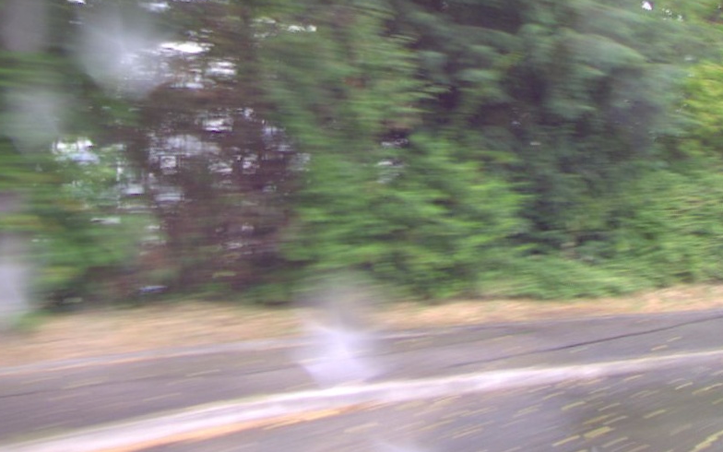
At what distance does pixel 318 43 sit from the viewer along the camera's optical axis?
10155mm

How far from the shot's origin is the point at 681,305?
11.3m

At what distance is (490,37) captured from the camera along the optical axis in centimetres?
1050

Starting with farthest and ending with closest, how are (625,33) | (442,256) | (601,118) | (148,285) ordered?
(601,118) → (625,33) → (442,256) → (148,285)

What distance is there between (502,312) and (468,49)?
9.20 feet

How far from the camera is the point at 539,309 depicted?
33.4 ft

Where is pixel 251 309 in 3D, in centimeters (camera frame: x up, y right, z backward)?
(-76, -106, -869)

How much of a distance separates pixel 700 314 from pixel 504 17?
3824mm

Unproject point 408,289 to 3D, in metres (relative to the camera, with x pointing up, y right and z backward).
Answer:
(-0.66, 0.48, -10.09)

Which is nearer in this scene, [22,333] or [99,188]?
[22,333]

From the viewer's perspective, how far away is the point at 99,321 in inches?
301

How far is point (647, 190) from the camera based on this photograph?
1248 cm

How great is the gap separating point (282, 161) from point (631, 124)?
5.09m

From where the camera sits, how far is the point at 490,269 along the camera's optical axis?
35.8 ft

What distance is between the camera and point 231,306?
8589 mm

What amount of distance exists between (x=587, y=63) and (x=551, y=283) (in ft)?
8.14

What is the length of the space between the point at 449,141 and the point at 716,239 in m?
4.64

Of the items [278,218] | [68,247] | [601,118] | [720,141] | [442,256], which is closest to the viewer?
[68,247]

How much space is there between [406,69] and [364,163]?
3.36ft

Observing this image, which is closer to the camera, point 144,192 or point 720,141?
point 144,192

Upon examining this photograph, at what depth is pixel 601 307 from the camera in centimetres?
1055

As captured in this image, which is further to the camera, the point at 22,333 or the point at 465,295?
the point at 465,295

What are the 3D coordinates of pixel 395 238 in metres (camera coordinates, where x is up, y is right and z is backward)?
(-0.12, 0.32, -9.76)
